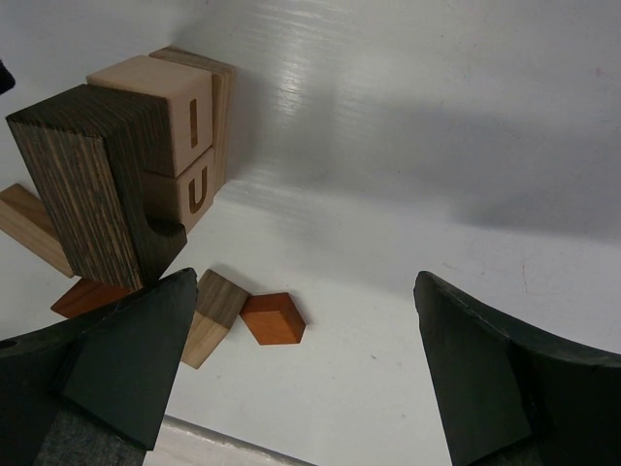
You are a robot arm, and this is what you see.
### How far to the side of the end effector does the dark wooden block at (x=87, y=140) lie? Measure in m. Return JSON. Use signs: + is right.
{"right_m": -0.054}

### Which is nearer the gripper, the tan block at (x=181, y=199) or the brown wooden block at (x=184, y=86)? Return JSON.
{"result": "tan block"}

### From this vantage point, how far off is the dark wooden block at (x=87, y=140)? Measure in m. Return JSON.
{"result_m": 0.097}

